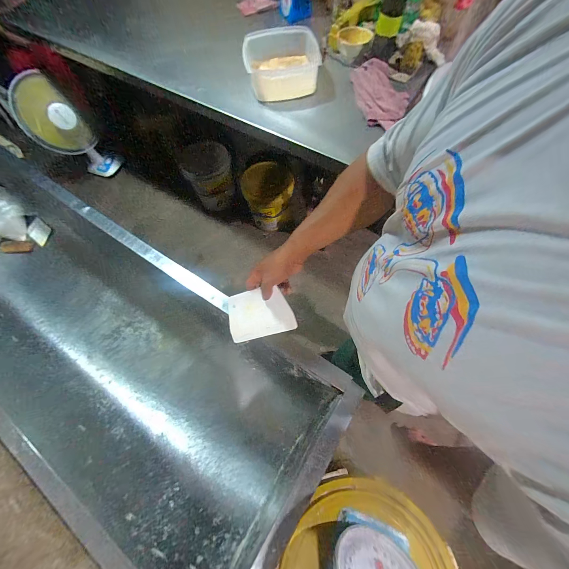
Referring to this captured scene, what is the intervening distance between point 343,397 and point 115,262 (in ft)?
3.10

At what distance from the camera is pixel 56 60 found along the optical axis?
54.65 inches

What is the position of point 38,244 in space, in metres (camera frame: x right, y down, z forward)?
(-1.029, -0.168, 1.054)

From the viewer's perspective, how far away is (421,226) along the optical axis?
247 mm

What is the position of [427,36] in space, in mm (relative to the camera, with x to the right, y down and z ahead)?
(489, -849, 862)

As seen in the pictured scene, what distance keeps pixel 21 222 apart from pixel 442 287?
153.0 cm

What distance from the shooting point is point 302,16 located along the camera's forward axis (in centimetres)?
110.1

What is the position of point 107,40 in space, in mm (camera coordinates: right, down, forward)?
(-753, -1037, 1070)

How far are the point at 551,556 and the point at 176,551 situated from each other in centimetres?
66.1

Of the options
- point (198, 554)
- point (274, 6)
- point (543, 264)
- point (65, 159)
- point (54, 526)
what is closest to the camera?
point (543, 264)

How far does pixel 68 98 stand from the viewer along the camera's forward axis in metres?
1.53

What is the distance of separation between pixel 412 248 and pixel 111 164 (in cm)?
229.8

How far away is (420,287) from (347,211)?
0.801 feet

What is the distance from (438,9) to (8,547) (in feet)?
5.88

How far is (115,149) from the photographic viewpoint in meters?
1.80

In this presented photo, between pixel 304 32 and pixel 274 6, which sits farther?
pixel 274 6

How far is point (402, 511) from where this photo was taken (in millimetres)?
655

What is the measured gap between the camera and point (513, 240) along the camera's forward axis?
0.16m

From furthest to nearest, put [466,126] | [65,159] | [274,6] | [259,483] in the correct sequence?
[65,159]
[274,6]
[259,483]
[466,126]

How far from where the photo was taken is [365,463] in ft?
3.16

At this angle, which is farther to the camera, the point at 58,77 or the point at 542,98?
the point at 58,77

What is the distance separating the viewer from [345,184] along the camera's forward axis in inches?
17.40
